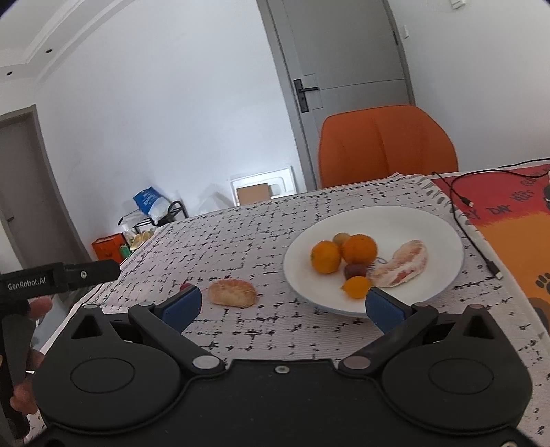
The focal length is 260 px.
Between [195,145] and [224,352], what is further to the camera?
[195,145]

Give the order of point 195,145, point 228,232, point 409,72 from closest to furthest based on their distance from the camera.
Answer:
point 228,232 → point 409,72 → point 195,145

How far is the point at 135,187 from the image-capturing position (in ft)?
6.677

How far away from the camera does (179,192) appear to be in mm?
2013

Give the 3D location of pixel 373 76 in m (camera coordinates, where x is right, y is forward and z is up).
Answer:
(0.612, 1.440, 1.012)

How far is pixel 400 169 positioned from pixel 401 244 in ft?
1.887

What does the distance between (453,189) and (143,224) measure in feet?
7.313

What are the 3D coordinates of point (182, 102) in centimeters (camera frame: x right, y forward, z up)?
(-75.7, 167.6, 94.0)

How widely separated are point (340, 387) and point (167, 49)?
2.187 metres

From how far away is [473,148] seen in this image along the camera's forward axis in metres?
0.923

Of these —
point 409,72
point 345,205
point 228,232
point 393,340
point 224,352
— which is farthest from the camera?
point 409,72

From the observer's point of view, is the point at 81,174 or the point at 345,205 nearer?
the point at 345,205

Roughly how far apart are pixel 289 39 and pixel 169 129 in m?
1.126

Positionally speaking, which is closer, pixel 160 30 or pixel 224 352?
pixel 224 352

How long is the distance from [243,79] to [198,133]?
53.5 cm

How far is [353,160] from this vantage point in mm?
765

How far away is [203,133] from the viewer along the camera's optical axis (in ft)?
5.819

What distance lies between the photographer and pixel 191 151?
1846 millimetres

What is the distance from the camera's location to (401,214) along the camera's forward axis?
326 mm

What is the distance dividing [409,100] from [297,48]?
845mm

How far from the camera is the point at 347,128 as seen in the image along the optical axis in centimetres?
76.9

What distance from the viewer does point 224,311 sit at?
0.969 feet

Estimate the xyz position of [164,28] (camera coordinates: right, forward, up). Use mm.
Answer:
(-923, 1388, 1552)
